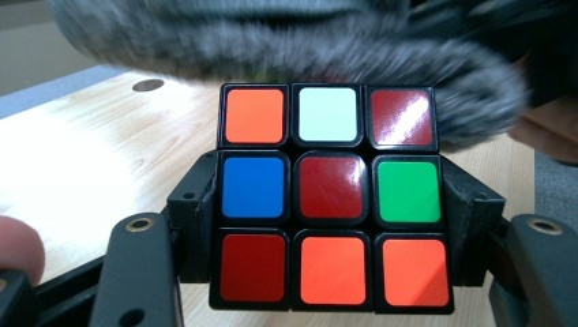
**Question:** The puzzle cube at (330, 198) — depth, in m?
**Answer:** 0.080

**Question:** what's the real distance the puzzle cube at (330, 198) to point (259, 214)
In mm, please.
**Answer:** 19

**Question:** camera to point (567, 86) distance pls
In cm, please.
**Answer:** 12.6

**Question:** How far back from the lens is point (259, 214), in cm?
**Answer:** 7.9

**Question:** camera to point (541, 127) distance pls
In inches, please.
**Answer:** 5.9

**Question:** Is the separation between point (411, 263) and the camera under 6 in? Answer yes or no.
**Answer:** yes

